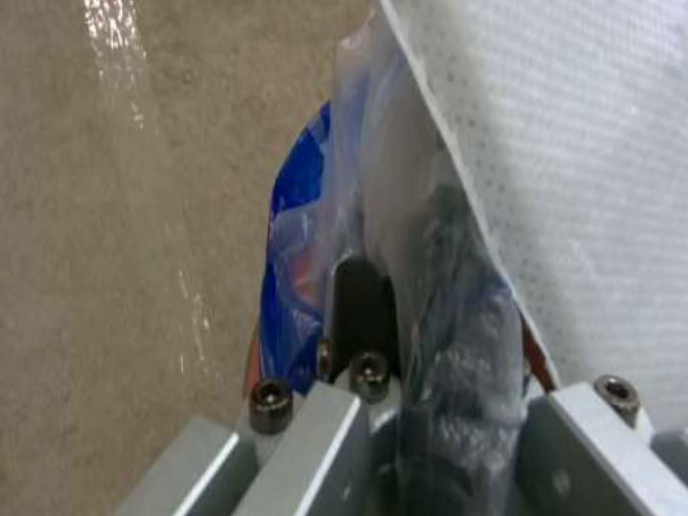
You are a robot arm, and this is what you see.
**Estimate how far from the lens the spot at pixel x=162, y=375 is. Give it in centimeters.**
39.5 cm

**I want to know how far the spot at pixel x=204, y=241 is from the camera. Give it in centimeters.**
43.2 cm

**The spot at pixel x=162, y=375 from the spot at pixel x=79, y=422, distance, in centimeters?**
6.1 cm

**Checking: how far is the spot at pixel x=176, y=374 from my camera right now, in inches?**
15.7 in

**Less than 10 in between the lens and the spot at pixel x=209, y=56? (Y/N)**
N

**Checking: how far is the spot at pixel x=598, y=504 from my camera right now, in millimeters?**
77 mm

